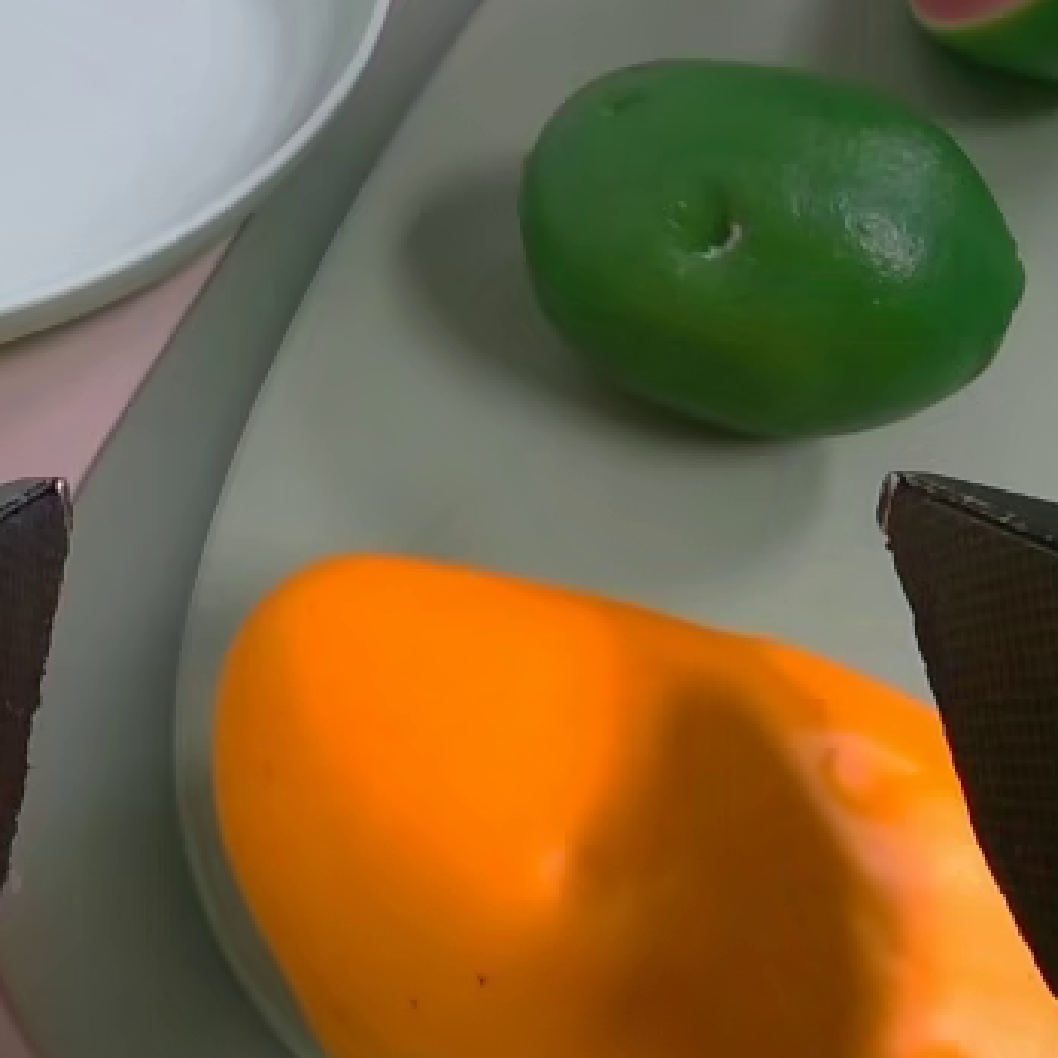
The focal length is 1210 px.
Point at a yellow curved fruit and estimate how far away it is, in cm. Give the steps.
Position in the image: (591, 864)
Edges: (226, 846), (974, 846)
Apparent size = 974 - 226 = 748 px
True size: about 6.4 cm
Depth = focal length * true size / apparent size = 1210 * 6.4 / 748 = 10.4 cm
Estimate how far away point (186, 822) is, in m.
0.145
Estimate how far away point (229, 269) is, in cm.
20.3
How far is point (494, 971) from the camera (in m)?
0.095
